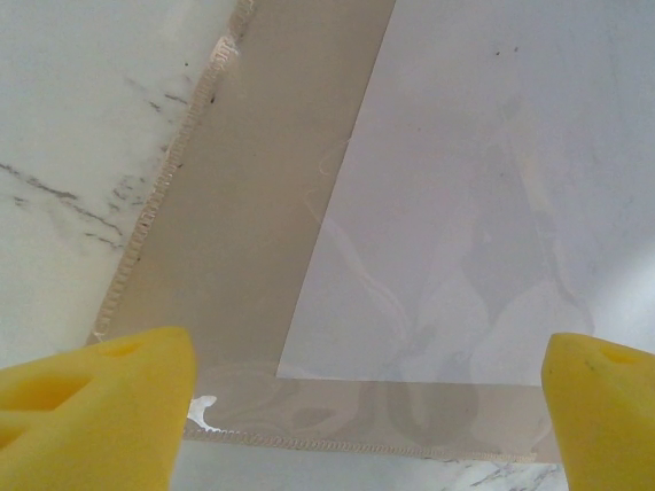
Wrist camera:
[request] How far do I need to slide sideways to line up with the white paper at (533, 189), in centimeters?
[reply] Right: 5.8 centimeters
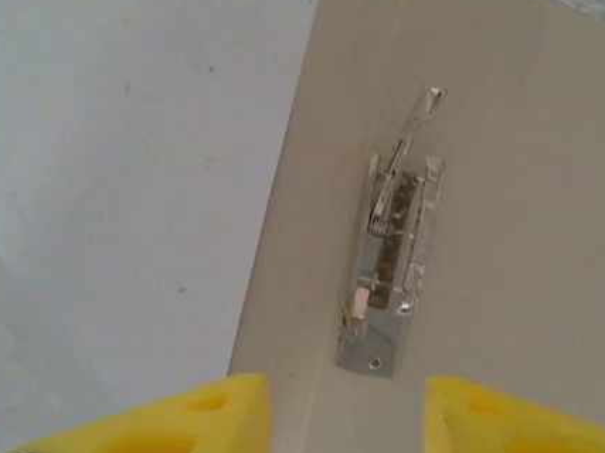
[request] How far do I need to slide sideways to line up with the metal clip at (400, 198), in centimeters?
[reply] Right: 2.2 centimeters
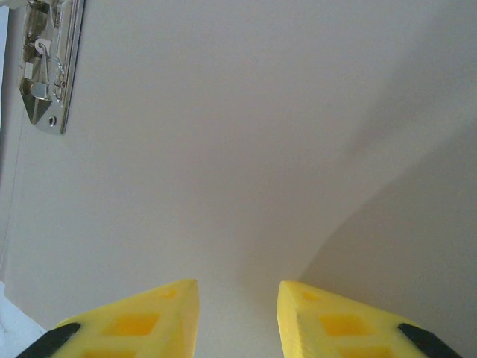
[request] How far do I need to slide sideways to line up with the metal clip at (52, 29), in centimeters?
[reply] Left: 9.8 centimeters
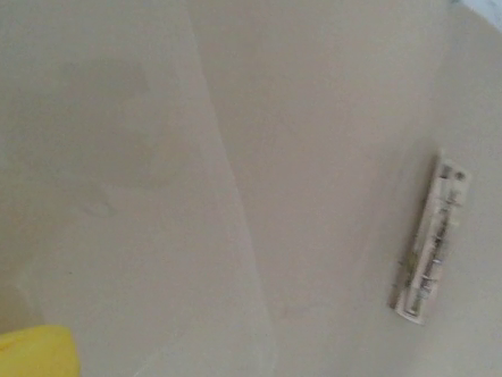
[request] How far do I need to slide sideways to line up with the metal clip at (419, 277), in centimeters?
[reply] Right: 6.7 centimeters
